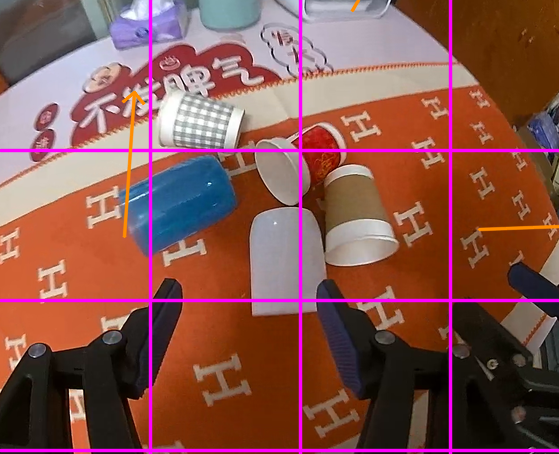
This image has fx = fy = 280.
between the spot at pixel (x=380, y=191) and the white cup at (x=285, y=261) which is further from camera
the spot at pixel (x=380, y=191)
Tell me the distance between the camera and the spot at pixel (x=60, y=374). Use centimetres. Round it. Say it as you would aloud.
six centimetres
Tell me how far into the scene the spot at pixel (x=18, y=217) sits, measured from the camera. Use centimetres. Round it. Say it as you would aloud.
twenty-six centimetres
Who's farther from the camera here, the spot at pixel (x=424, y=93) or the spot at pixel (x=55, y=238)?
the spot at pixel (x=424, y=93)
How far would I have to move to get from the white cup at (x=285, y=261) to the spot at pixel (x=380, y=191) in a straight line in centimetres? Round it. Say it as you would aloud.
seventeen centimetres
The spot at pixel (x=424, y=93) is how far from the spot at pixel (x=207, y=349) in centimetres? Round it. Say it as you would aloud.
fifty-one centimetres
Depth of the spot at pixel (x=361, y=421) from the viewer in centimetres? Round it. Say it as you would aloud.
twenty-three centimetres
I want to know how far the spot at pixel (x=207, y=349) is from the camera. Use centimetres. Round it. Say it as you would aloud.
twenty-four centimetres
